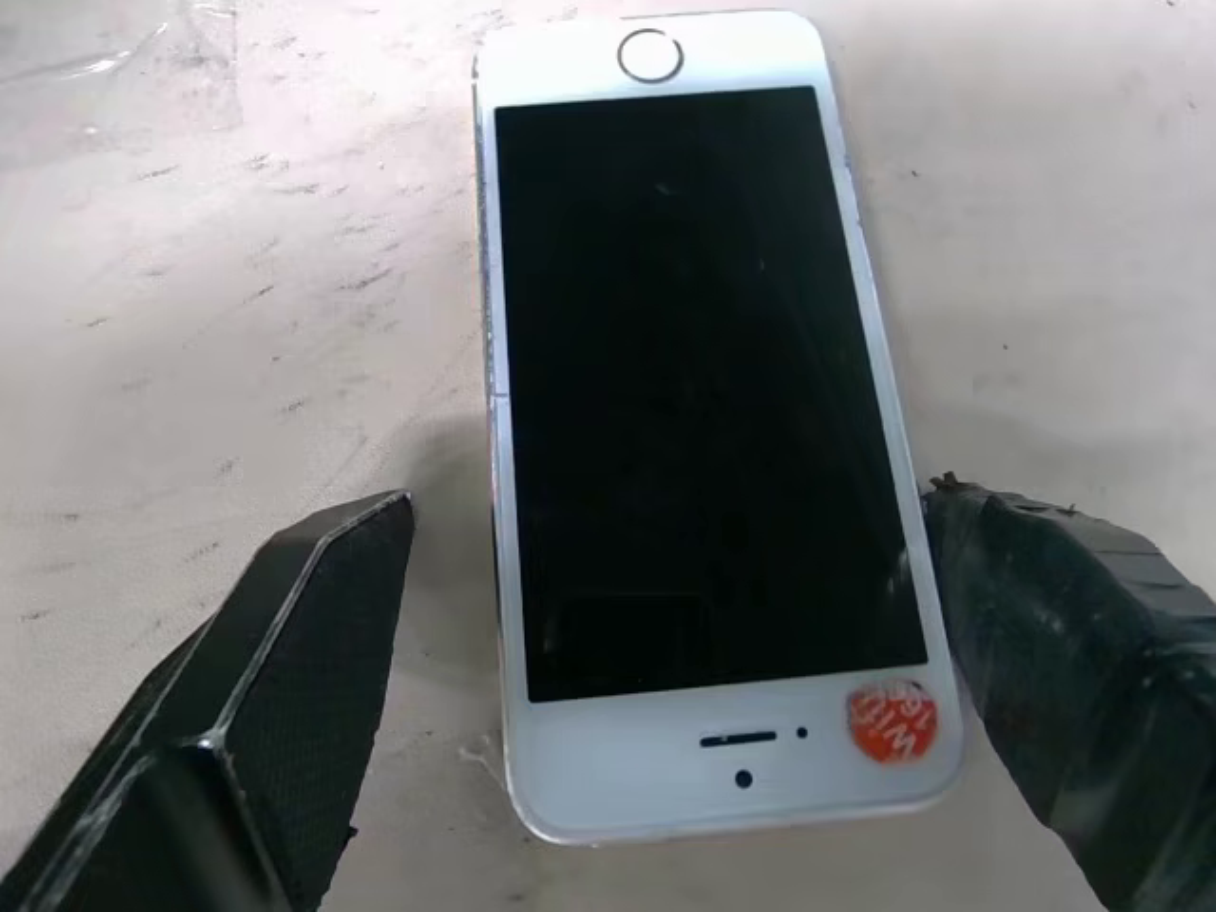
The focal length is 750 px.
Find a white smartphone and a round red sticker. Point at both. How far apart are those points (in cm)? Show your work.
White smartphone: pixel (728, 660), depth ~ 9.2 cm
Round red sticker: pixel (893, 713), depth ~ 9.0 cm
Gap in the image plane ~ 2.1 cm
Depth gap = 9.2 - 9.0 = 0.2 cm
Total distance = sqrt(gap in the image plane**2 + depth gap**2) = sqrt(2.1**2 + 0.2**2) = 2.1 cm
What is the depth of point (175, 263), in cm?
11.5
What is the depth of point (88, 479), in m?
0.11
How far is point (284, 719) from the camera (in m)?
0.06
